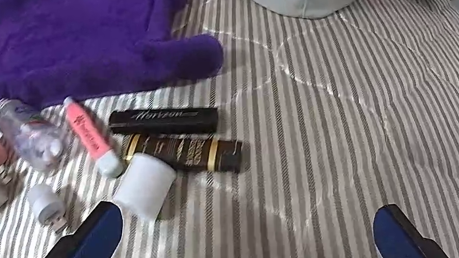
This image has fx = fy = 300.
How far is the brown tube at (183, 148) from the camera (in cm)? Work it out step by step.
True size ≈ 2.1 cm
Opposite edges: (183, 170), (184, 137)
Size in pixels = √((184 - 183)² + (170 - 137)²) = 33 px
Distance from the camera = focal length × true size / size in pixels = 300 × 2.1 / 33 = 19.1 cm
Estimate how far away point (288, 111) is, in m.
0.217
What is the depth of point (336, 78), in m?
0.236
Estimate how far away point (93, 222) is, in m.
0.087
